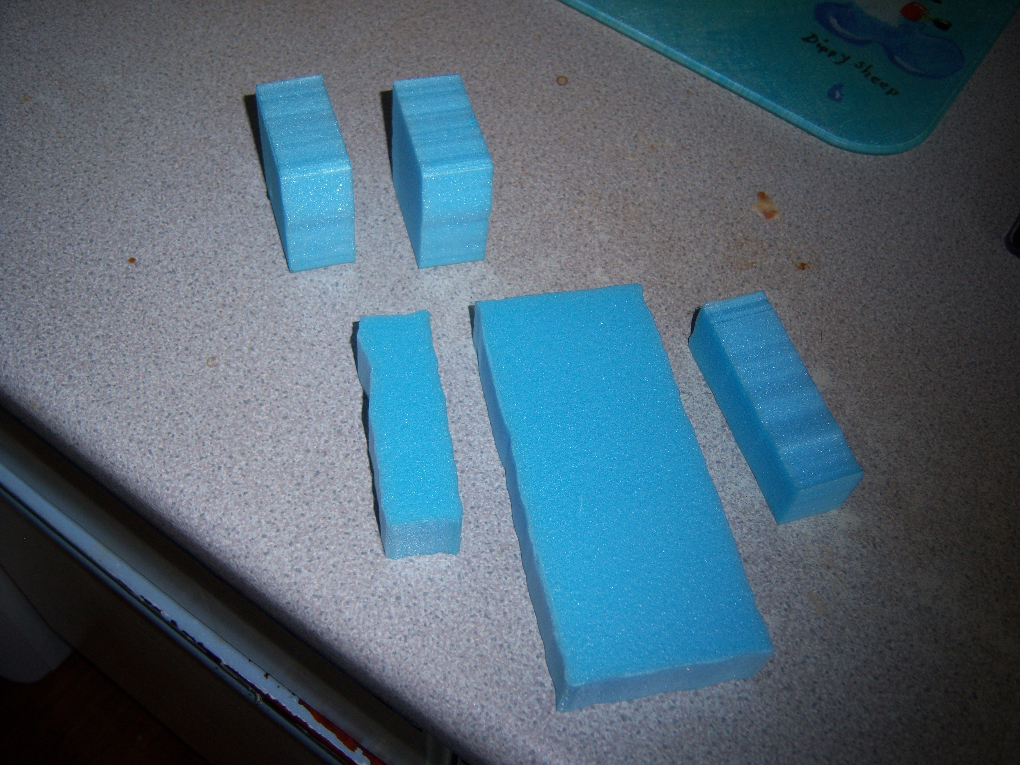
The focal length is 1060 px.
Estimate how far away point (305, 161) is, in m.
0.508
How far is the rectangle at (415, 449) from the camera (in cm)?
45.8
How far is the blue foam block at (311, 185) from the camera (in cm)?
52.4
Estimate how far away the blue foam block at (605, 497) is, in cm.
45.8
